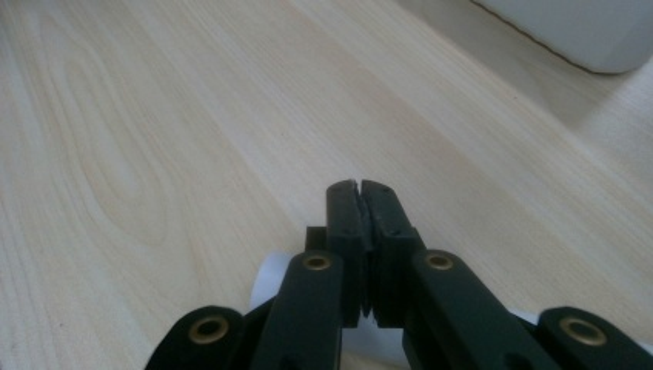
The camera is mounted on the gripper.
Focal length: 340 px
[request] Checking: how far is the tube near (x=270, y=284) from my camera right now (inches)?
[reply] The tube near (x=270, y=284) sits about 4 inches away.
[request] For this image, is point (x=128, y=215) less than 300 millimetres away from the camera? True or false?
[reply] true
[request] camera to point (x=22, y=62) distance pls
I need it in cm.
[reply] 18 centimetres.
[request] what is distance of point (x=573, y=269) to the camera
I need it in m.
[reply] I'd say 0.13 metres.
